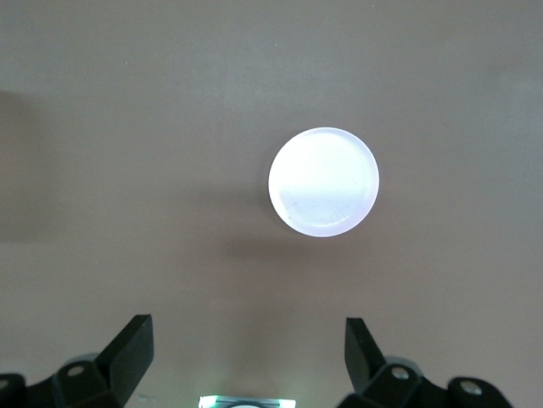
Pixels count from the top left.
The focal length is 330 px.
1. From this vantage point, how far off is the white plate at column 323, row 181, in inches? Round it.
22
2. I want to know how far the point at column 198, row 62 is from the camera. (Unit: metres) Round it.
0.52
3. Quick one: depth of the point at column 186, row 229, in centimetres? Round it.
58
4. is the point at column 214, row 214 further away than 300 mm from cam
Yep.
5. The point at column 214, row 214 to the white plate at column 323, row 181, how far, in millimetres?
199
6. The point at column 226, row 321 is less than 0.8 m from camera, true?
Yep.
